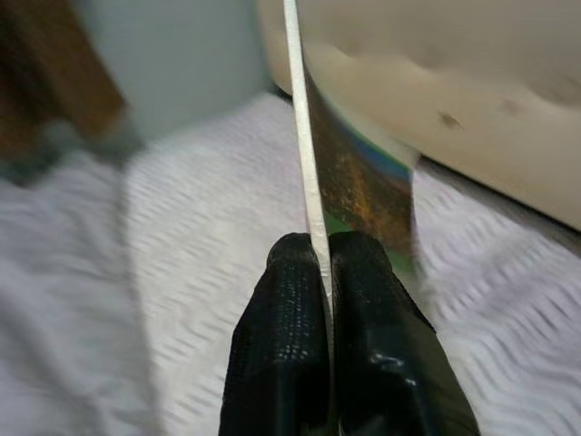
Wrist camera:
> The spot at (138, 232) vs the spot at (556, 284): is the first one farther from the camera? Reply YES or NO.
YES.
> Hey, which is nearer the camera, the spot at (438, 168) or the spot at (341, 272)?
The spot at (341, 272).
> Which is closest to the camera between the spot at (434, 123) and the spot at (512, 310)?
The spot at (512, 310).
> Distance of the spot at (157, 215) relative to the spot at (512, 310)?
49.9 cm.
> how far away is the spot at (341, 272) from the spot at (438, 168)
52.1 cm.
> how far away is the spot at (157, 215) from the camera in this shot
58.6 cm.
